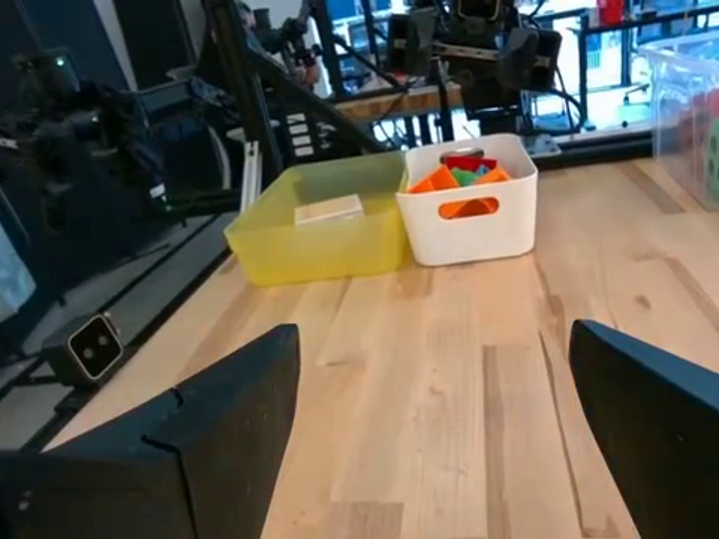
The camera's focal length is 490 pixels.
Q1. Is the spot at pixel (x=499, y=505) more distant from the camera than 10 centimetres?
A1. yes

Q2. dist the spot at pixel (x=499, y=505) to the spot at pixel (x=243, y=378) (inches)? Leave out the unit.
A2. 8.5

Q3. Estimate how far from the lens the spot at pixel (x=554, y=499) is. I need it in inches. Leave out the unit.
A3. 9.5

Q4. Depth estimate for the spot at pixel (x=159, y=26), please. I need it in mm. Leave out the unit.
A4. 3377

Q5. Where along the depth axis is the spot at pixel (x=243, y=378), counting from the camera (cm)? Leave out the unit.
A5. 7.9

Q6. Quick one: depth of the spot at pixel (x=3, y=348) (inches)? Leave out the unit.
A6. 94.6

